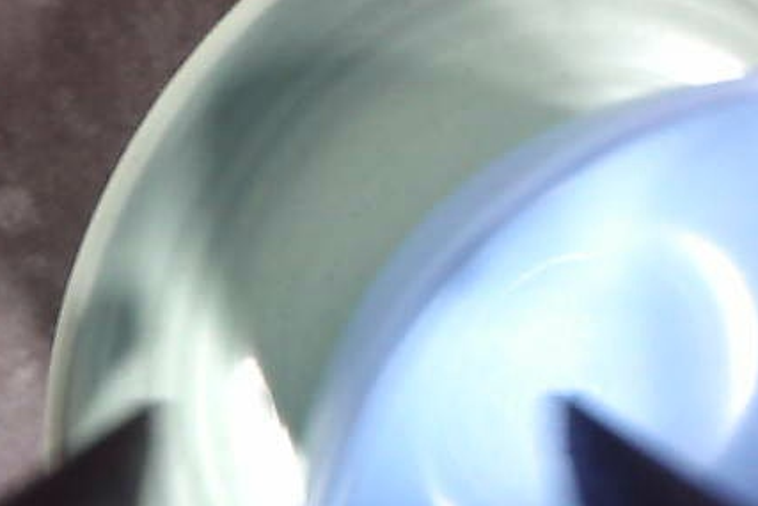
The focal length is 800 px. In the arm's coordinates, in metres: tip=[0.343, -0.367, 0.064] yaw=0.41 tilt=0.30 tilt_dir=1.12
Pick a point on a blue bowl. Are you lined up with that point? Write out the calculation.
Blue bowl: at (693, 260)
Where the gripper would land: (329, 355)
Error right in the image ≈ 0.073 m
Error up in the image ≈ 0.016 m
Image right, in the arm's axes = (cos(yaw), sin(yaw)) = (cos(0.41), sin(0.41)) = (0.917, 0.399)
Image up, in the arm's axes = (-sin(yaw), cos(yaw)) = (-0.399, 0.917)
Move = error right × image right + error up × image up = 0.073 × (0.917, 0.399) + 0.016 × (-0.399, 0.917) = (0.061, 0.044) m
Goal = tip + move = (0.343, -0.367) + (0.061, 0.044) = (0.404, -0.323) m
Distance to move = √(0.061² + 0.044²) = 0.075 m
Lined up (within 0.02 m)? 0.075 ≥ 0.02, so no
